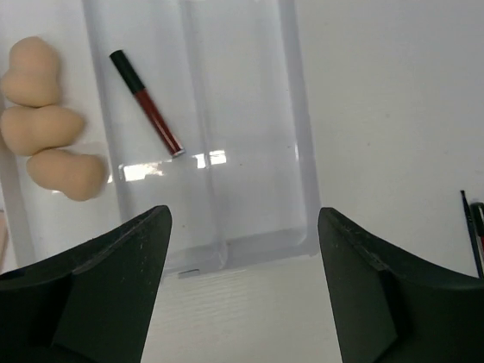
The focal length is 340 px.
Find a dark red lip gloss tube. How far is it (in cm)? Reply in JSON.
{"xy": [127, 71], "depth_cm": 28.6}
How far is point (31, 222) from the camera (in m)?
0.281
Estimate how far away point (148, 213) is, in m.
0.131
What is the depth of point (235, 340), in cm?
32.6
